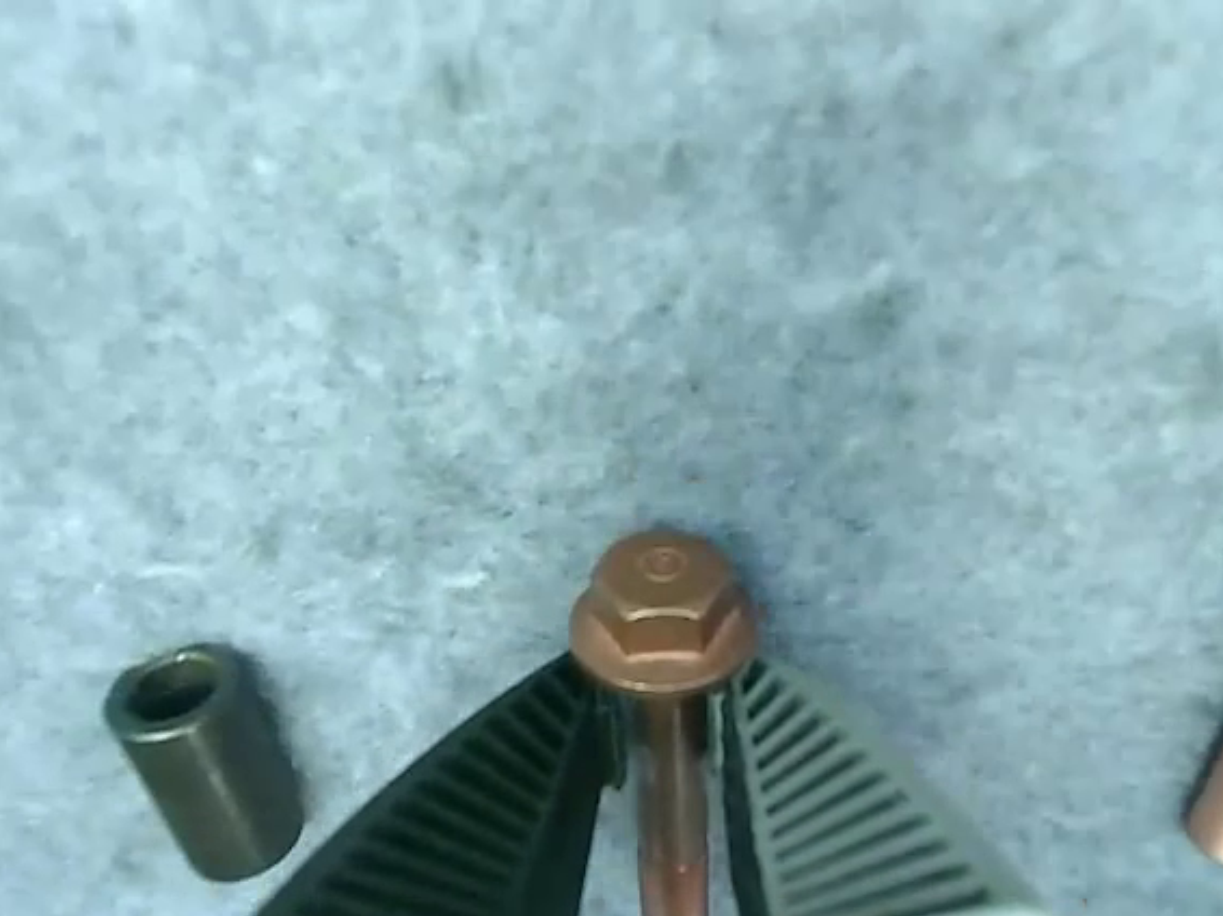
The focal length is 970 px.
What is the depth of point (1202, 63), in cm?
8.0
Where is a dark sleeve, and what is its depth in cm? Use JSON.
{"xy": [204, 755], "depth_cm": 12.9}
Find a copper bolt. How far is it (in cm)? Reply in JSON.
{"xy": [666, 647], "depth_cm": 10.1}
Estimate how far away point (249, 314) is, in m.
0.104
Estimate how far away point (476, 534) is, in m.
0.118
